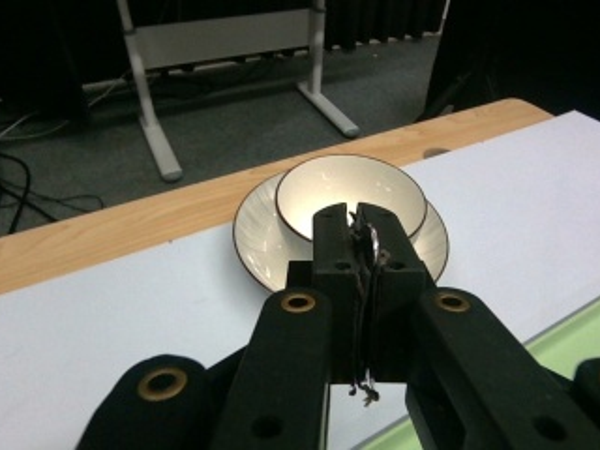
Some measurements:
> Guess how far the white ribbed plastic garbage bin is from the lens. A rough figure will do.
Can't see any white ribbed plastic garbage bin.
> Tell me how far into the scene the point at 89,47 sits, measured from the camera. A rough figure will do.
~175 centimetres.
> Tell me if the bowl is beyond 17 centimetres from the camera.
Yes.
